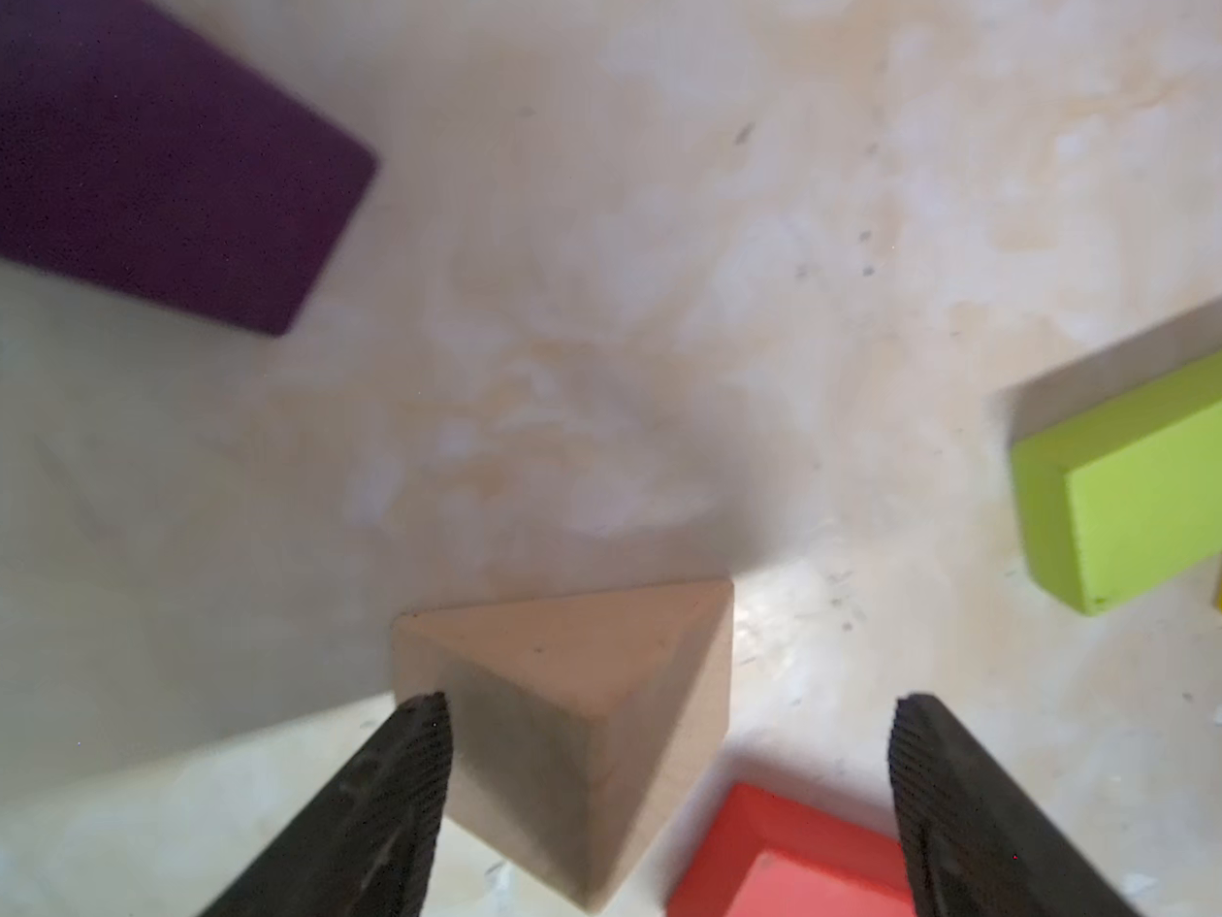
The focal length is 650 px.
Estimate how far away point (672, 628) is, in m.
0.101
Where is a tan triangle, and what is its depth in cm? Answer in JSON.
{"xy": [578, 716], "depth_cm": 8.2}
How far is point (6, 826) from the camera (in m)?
0.094
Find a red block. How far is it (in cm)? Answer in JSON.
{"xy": [793, 901], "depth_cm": 11.6}
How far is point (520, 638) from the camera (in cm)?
9.7
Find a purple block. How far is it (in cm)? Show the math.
Position in the image: (95, 145)
Edges: (11, 261), (153, 5)
Apparent span = sqrt((153 - 11)^2 + (261 - 5)^2) = 293 px
Real span ≈ 2.8 cm
Depth = focal length * real span / apparent span = 650 * 2.8 / 293 = 6.2 cm
